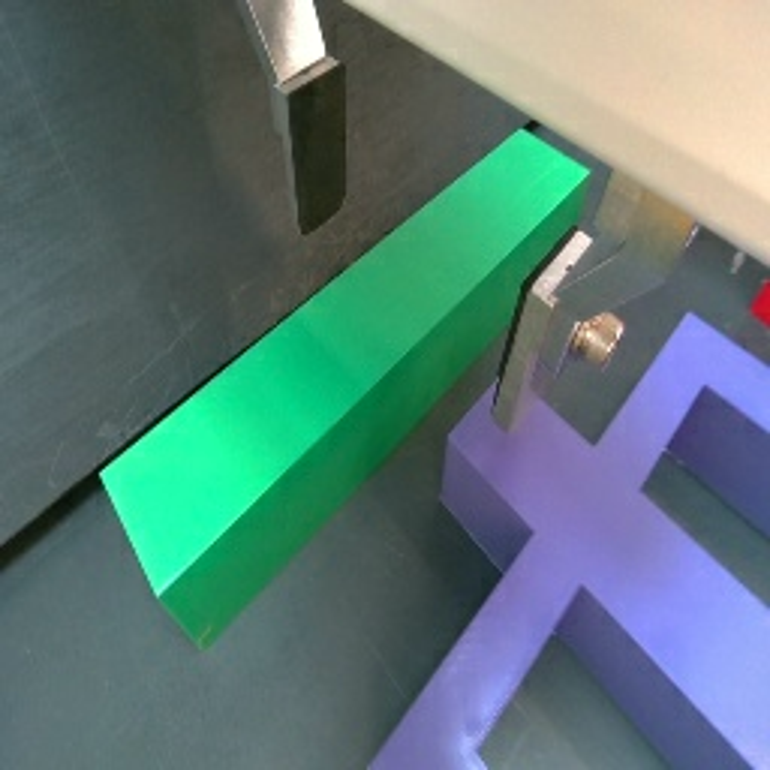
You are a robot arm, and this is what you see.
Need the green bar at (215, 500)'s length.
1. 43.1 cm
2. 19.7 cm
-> 2
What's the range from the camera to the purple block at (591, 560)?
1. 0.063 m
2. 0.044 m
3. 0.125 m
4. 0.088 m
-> 3
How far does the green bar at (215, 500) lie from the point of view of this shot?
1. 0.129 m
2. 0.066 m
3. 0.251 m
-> 1
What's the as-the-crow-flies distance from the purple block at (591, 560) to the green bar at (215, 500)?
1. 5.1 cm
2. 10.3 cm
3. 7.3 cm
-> 2
